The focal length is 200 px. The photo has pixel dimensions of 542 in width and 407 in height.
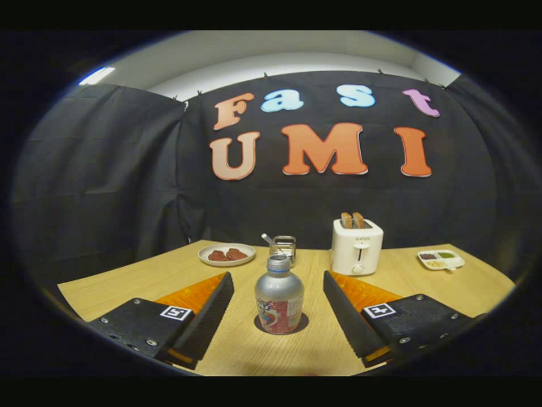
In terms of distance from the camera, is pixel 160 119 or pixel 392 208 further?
pixel 160 119

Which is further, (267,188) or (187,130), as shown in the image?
(187,130)

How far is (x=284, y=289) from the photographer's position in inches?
6.35

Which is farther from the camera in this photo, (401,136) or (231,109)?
(231,109)

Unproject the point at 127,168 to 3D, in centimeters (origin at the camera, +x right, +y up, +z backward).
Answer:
(-66.6, 23.2, -67.4)

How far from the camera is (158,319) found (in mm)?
51

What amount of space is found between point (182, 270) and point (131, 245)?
0.519 m

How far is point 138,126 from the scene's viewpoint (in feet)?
2.233

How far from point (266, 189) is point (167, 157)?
2.021 feet

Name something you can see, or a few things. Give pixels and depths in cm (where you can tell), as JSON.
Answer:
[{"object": "silvery bottle", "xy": [279, 294], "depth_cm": 15.9}, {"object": "white plate", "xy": [226, 254], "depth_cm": 53.6}, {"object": "white toaster", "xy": [357, 246], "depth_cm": 31.9}, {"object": "small glass cup", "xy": [284, 247]}, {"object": "small divided dish", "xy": [441, 259]}, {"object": "dark round coaster", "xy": [302, 326], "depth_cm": 19.0}]

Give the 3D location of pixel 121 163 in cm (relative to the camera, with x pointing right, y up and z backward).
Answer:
(-68.7, 25.9, -64.3)

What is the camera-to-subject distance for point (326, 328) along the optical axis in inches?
6.94

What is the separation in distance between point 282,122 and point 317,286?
0.710 meters

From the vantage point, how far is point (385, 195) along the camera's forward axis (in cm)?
54.2

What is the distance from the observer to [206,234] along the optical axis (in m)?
0.891

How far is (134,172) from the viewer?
715 millimetres

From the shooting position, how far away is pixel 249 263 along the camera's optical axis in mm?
485

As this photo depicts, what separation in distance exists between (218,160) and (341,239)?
2.195ft
